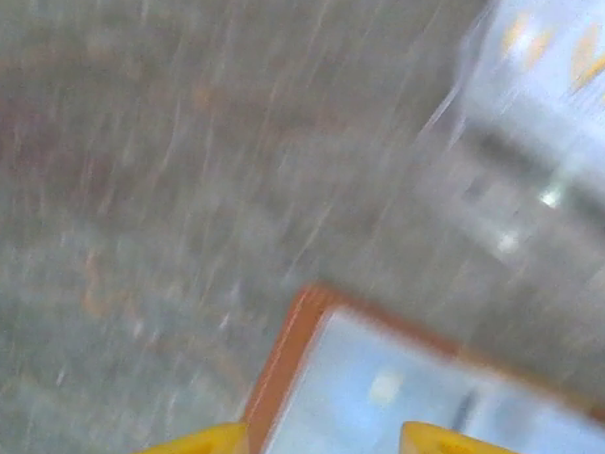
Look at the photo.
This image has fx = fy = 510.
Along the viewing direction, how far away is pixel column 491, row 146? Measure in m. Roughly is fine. 0.18 m
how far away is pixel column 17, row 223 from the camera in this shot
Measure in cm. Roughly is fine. 25 cm
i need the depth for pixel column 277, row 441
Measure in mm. 175 mm
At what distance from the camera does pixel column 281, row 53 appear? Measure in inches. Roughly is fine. 9 in
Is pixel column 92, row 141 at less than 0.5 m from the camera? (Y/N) Y
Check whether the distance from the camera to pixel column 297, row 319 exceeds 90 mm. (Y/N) Y
